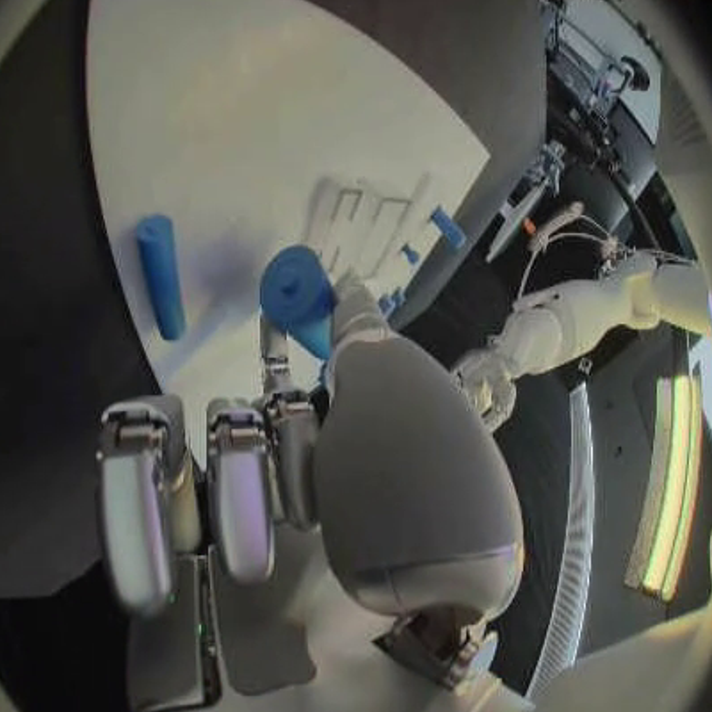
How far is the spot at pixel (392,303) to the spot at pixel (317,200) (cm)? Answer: 20.8
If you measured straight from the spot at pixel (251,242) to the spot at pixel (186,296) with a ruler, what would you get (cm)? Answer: 4.3
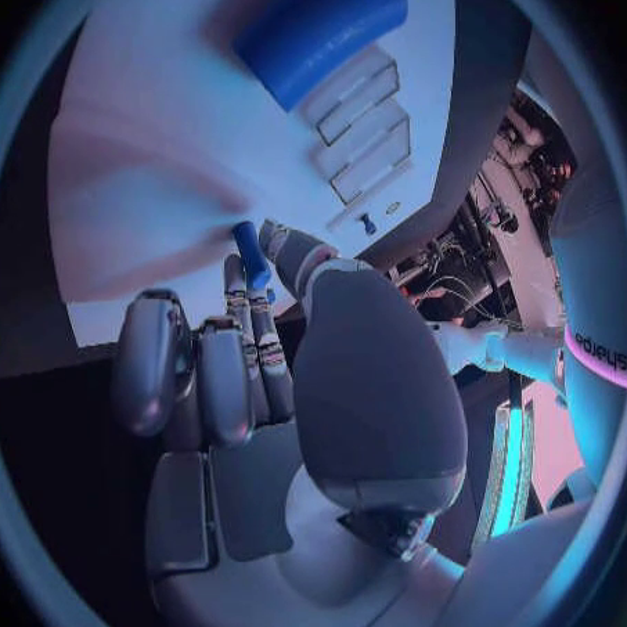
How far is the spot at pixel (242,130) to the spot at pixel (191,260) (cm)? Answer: 9.8
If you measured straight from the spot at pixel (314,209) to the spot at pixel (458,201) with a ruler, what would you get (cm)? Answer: 44.9
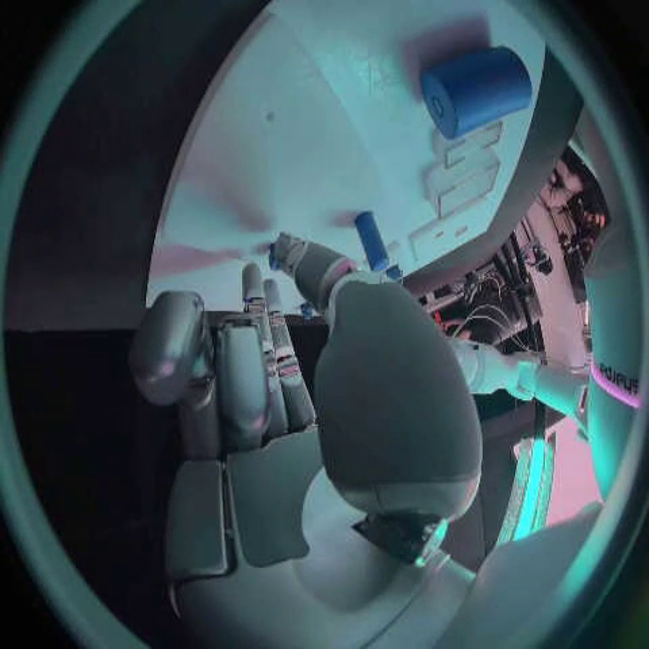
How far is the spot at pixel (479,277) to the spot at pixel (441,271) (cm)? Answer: 101.2
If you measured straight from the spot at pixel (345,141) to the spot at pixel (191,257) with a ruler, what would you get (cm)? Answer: 13.0
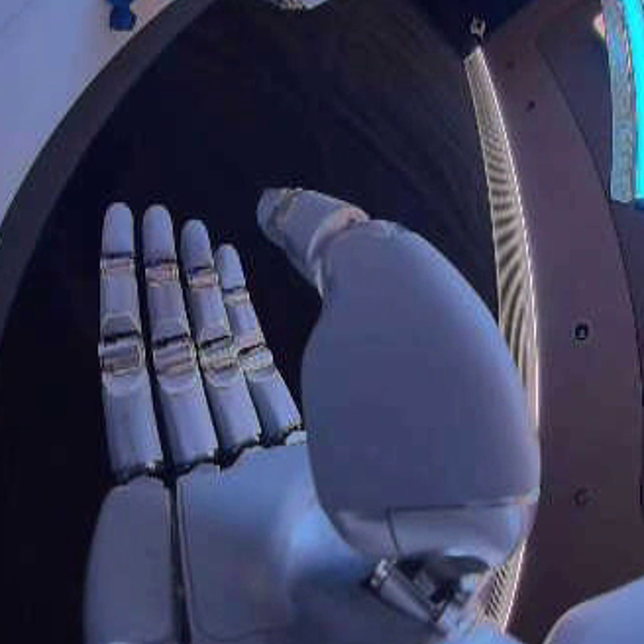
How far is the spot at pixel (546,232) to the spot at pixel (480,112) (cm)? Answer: 121.3
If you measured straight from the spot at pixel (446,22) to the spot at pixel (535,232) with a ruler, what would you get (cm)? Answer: 193.7
